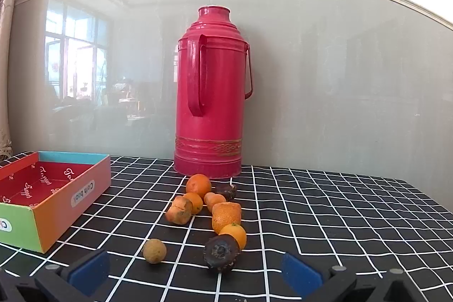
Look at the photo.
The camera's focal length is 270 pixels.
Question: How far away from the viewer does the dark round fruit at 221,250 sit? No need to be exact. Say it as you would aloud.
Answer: Two hundred forty-six millimetres.

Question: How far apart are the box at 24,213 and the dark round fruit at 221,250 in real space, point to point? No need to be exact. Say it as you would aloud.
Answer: Two hundred five millimetres.

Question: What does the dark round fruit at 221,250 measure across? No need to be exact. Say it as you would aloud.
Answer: Thirty-three millimetres.

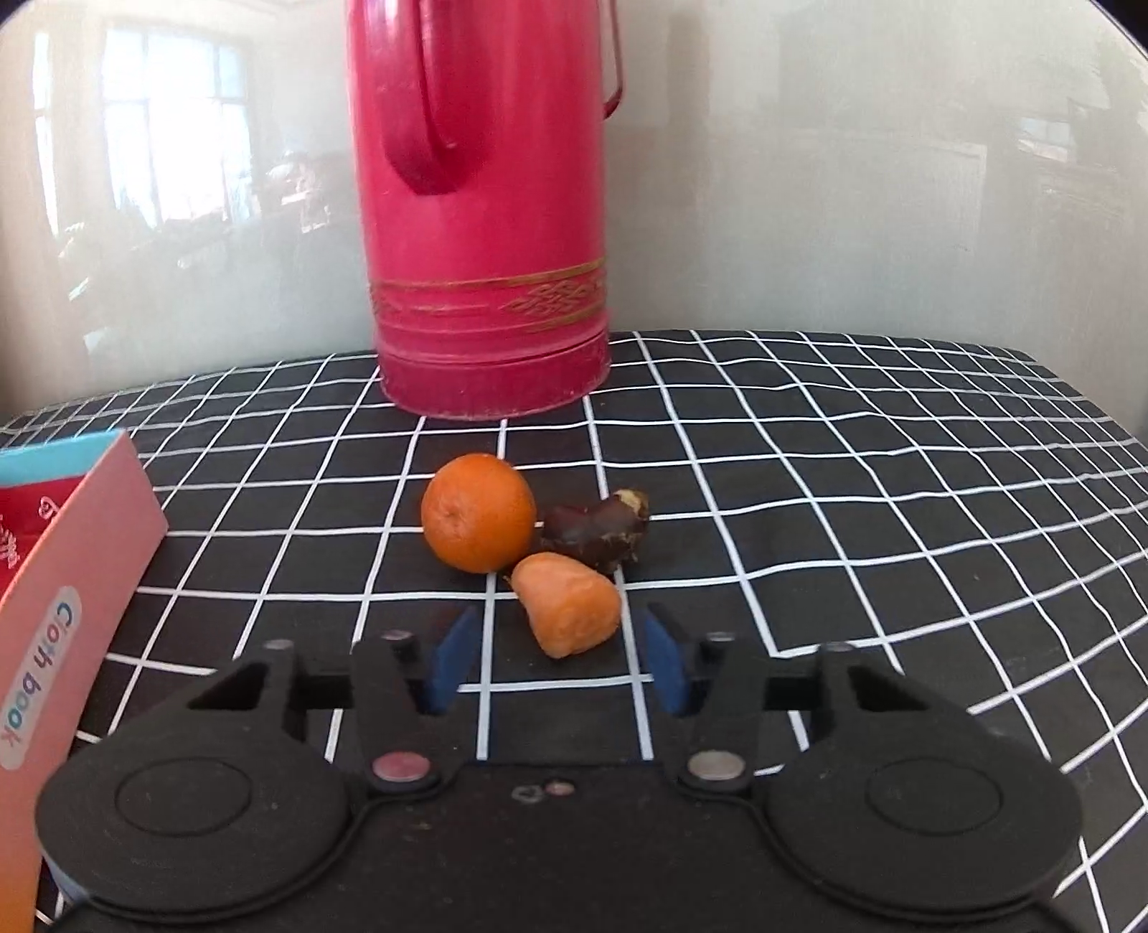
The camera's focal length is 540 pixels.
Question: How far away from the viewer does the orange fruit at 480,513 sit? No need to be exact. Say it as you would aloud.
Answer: One hundred seventy millimetres.

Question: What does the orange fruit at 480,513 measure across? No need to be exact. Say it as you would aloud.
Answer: Thirty-nine millimetres.

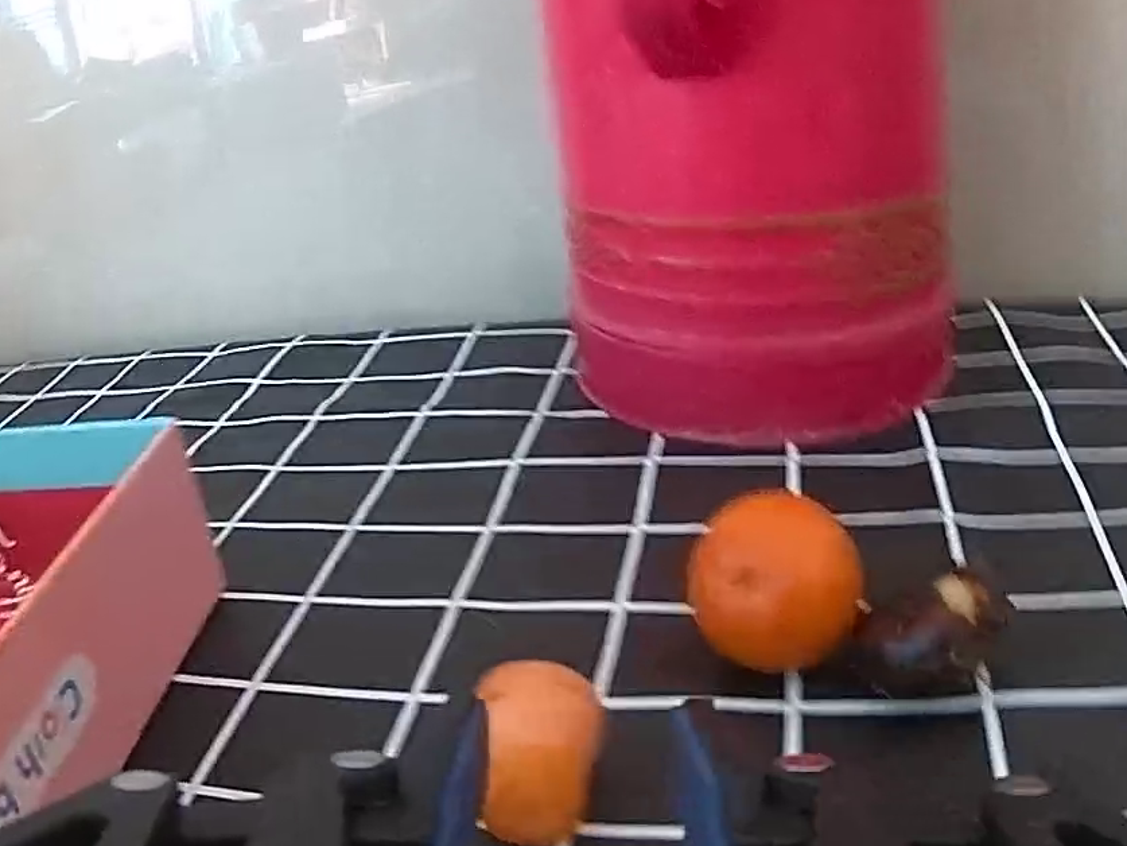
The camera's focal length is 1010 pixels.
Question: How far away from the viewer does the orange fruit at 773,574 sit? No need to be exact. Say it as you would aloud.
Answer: Two hundred thirteen millimetres.

